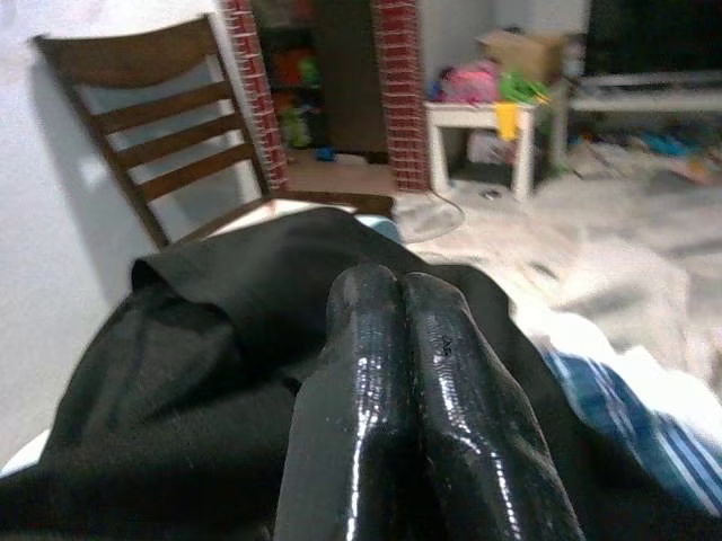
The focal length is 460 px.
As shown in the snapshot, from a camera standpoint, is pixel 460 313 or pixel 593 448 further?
pixel 593 448

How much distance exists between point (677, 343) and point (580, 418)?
3.507ft

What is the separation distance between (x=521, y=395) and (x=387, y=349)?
1.9 cm

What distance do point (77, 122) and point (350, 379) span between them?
3.453ft

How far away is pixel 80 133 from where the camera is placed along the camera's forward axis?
0.90 metres

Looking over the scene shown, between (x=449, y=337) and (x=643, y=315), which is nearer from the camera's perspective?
(x=449, y=337)

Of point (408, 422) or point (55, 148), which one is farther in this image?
point (55, 148)

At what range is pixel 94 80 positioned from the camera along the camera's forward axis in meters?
0.90

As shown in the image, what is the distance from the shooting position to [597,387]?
19.5 centimetres

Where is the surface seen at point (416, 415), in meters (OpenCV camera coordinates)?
(0.007, 0.019, 0.059)

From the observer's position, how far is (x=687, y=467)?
16.9cm

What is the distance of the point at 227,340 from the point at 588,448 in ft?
0.46

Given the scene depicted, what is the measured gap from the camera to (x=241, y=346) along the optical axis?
17.3 cm

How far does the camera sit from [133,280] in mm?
236

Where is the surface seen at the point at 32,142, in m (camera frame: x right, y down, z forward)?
(-0.620, -0.236, 0.847)

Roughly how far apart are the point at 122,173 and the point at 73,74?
199mm

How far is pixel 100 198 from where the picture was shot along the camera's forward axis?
3.111ft

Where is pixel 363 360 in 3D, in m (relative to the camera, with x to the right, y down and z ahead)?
(0.000, 0.013, 0.062)

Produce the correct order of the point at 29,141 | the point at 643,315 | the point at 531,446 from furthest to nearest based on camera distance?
the point at 643,315
the point at 29,141
the point at 531,446

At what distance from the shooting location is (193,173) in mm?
1025

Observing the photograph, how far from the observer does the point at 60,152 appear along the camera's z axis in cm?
88.2

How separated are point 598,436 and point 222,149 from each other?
111.6 cm

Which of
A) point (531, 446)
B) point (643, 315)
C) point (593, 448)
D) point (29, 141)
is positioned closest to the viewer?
point (531, 446)
